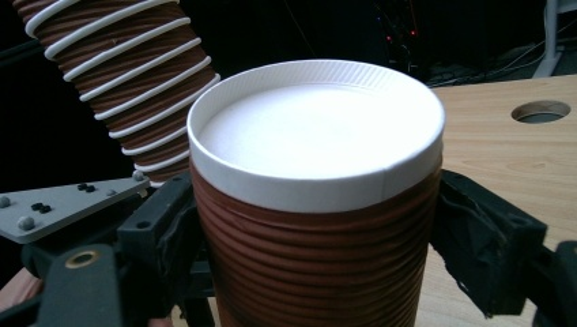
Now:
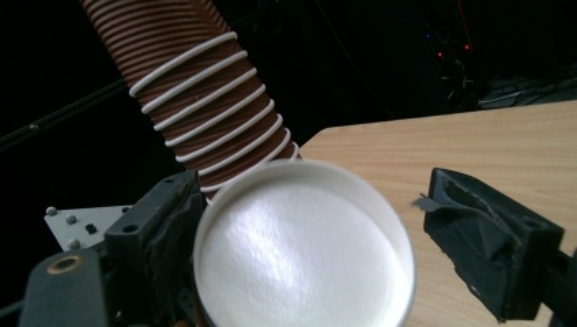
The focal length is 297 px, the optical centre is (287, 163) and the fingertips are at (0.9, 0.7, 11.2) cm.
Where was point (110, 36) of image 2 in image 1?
out of view
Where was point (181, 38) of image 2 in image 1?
out of view
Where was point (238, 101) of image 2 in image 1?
[167, 51]
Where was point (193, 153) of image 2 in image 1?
[112, 109]
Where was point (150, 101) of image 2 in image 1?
[55, 41]
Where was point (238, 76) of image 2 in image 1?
[167, 23]
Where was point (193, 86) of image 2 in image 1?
[110, 26]
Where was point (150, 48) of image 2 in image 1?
out of view
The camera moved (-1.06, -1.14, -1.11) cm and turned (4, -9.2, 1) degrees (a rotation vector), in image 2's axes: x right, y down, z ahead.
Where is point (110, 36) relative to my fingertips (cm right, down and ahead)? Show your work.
Same point in image 1: out of view, so can't triangulate
Depth by eye: about 18.8 cm
Right of the camera = (x - centre x) * depth / focal length = (110 - 287) * 18.8 / 297 = -11.2 cm
Down from the camera = (y - centre y) * depth / focal length = (36 - 163) * 18.8 / 297 = -8.0 cm
Offset = (right, down, depth) - fingertips = (-11.2, -8.0, 18.8) - (0.9, 0.7, 11.2) = (-12.1, -8.7, 7.6) cm
Between the fingers? no
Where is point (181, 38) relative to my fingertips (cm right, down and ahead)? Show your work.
Same point in image 1: out of view, so can't triangulate
Depth by eye: about 18.4 cm
Right of the camera = (x - centre x) * depth / focal length = (181 - 287) * 18.4 / 297 = -6.6 cm
Down from the camera = (y - centre y) * depth / focal length = (38 - 163) * 18.4 / 297 = -7.7 cm
Offset = (right, down, depth) - fingertips = (-6.6, -7.7, 18.4) - (0.9, 0.7, 11.2) = (-7.5, -8.4, 7.2) cm
Between the fingers? no
